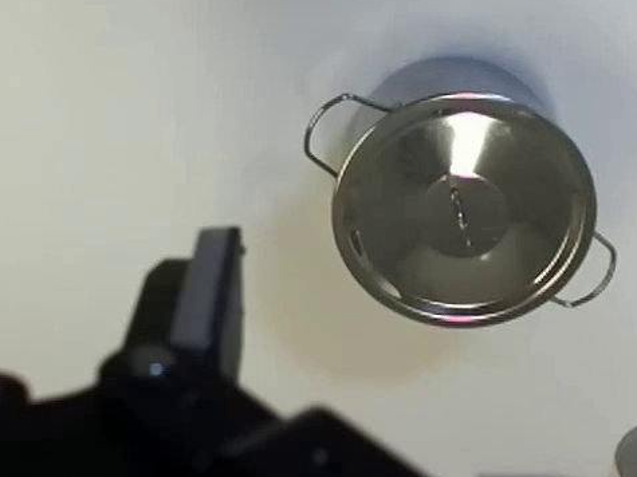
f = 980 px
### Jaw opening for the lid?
About 0.096 m across.

